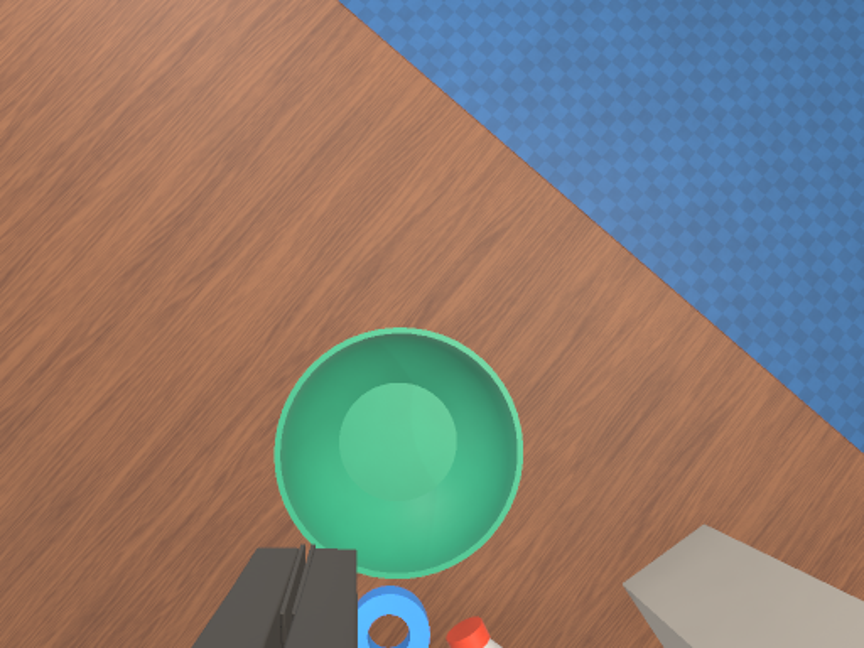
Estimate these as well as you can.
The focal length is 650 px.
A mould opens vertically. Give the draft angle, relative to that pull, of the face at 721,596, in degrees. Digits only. 0
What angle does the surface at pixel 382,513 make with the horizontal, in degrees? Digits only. 45
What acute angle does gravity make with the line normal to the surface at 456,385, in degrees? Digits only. 50
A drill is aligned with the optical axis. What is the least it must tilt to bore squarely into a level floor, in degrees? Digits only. 6
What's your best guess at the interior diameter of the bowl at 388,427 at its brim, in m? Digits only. 0.164
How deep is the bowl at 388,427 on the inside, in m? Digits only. 0.061
